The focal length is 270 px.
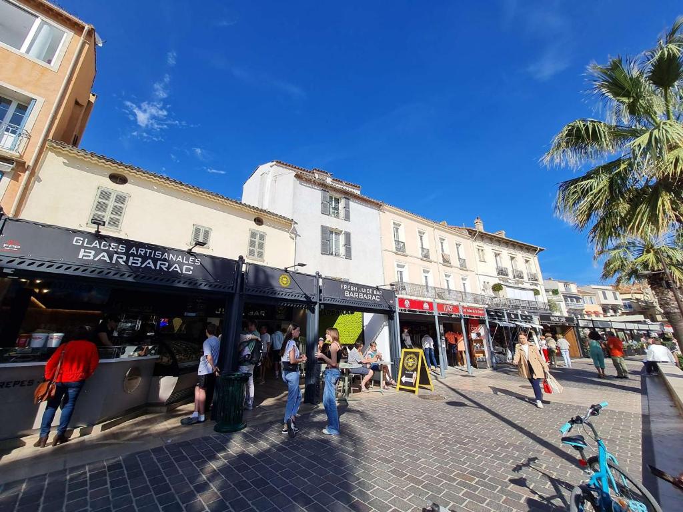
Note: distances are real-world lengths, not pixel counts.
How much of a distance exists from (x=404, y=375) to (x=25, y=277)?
33.0 feet

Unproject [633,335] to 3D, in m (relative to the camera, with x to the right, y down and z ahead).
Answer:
(36.50, 9.97, 33.97)

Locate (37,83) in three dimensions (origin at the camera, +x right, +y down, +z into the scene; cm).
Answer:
(-962, -546, 860)

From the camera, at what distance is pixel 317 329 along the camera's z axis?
7.98 meters

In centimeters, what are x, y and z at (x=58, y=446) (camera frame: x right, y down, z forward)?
(-450, 302, 431)

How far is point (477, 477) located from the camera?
3.64 m

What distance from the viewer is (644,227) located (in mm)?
6266

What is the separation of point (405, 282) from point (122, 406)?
50.2 feet

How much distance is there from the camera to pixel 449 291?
1927 cm

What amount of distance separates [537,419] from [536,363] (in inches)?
62.8

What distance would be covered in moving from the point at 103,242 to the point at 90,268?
0.56 m

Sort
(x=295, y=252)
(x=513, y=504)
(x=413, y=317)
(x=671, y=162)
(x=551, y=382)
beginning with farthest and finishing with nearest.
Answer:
1. (x=413, y=317)
2. (x=295, y=252)
3. (x=551, y=382)
4. (x=671, y=162)
5. (x=513, y=504)

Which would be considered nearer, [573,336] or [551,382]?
[551,382]

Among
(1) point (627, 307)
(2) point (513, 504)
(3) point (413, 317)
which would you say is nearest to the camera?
(2) point (513, 504)

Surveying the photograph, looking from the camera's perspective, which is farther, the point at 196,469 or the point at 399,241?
the point at 399,241

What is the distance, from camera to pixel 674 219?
20.1 feet

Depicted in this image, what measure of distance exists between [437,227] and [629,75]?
15.0 m

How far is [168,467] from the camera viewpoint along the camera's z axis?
3744mm

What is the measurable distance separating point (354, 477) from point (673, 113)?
1034 cm

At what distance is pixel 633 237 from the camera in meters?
6.85

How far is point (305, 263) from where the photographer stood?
14211 millimetres

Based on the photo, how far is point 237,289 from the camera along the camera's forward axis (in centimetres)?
670

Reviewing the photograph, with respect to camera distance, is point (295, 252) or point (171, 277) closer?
point (171, 277)
